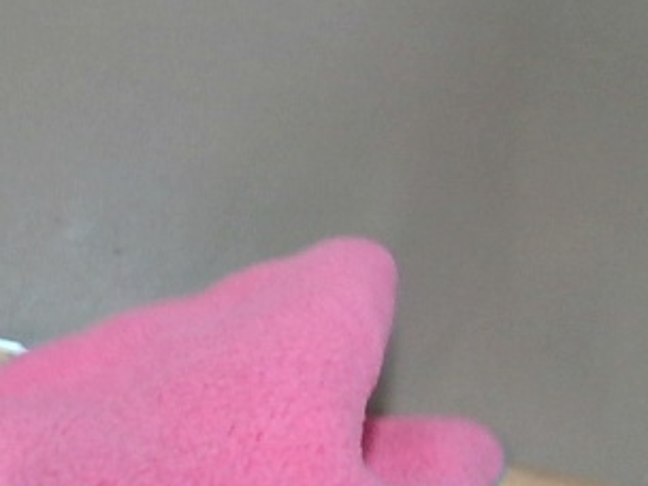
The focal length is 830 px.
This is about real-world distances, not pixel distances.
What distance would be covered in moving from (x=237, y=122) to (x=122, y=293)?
10.4 centimetres

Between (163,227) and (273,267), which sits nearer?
(273,267)

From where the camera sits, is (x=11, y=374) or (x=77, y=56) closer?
(x=11, y=374)

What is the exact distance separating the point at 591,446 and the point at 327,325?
255 millimetres

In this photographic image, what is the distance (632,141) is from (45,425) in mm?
378

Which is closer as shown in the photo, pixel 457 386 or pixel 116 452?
pixel 116 452

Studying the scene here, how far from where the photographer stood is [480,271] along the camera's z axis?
0.403m

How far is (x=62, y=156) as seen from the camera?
387 mm

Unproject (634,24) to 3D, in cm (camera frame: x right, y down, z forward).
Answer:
(17.7, -12.5, 47.6)

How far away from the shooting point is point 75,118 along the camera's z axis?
1.297 ft

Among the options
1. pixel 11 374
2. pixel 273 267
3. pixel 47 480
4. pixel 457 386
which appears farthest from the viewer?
pixel 457 386

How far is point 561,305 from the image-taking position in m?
0.403

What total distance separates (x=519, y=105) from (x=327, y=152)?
11.0cm

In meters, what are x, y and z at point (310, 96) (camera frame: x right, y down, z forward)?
(-0.007, -0.075, 0.422)

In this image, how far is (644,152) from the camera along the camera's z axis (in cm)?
44.4

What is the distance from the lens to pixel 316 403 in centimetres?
14.9

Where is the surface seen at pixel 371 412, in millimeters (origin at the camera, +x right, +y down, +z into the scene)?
(21, 74, 370)

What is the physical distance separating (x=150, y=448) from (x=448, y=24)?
368 mm

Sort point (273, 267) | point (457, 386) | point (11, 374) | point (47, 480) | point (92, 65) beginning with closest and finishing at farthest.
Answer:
point (47, 480) → point (11, 374) → point (273, 267) → point (457, 386) → point (92, 65)

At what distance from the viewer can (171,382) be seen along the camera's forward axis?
15.3cm

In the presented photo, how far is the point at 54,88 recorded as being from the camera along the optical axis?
0.399 meters

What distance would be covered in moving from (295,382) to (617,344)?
288 mm

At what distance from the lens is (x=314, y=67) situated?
429 mm
